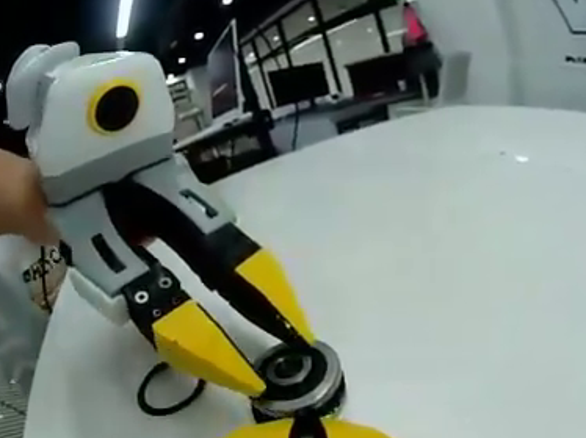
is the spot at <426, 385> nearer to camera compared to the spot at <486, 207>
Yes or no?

yes

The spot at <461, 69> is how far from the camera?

I'd say 66.9 inches.

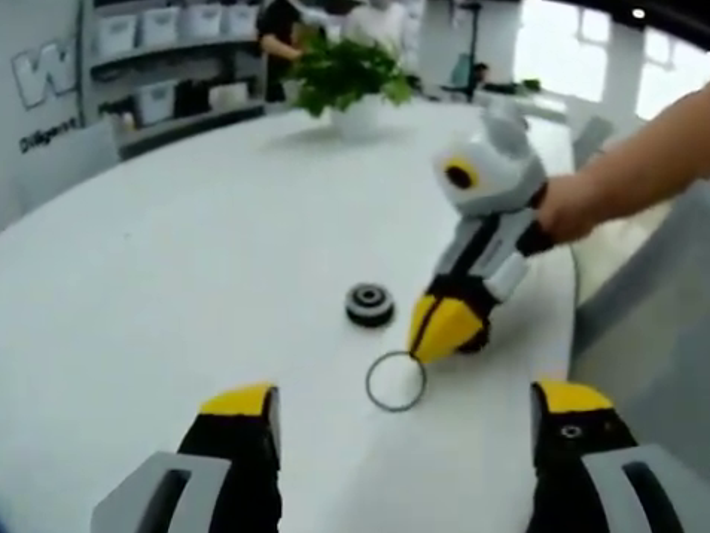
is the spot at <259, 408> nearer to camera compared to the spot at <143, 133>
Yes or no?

yes

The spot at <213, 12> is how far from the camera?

I'd say 57.5 inches.

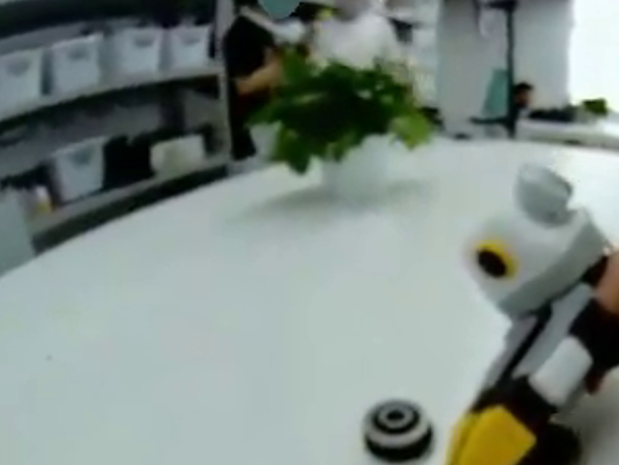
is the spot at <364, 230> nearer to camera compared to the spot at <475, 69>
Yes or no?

yes

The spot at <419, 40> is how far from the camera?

I'd say 170.0 inches.

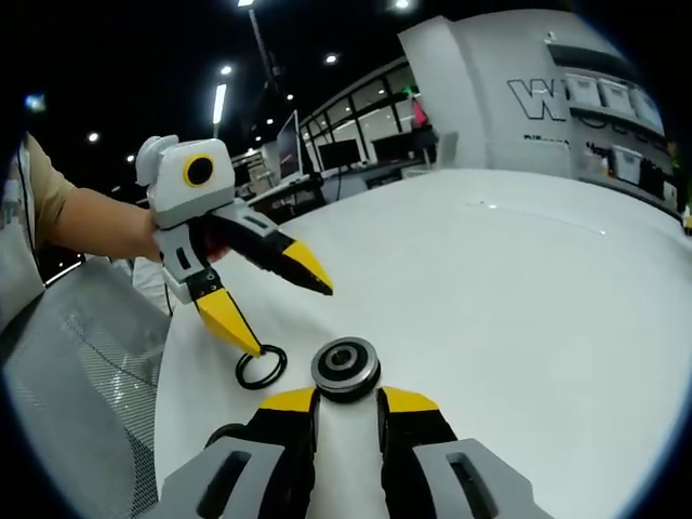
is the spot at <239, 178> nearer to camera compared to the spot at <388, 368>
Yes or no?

no

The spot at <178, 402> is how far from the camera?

I'd say 5.3 inches.

